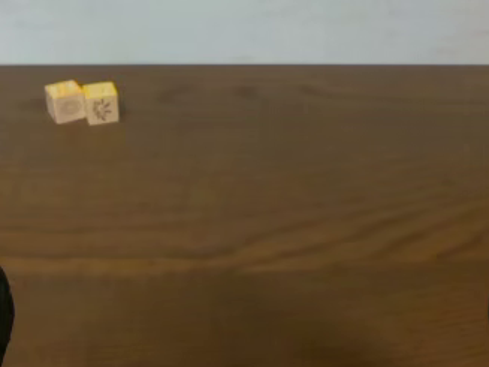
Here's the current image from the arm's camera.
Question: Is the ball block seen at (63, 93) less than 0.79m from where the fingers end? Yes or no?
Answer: yes

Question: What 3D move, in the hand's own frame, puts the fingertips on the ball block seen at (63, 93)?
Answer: left by 0.171m, down by 0.091m, forward by 0.359m

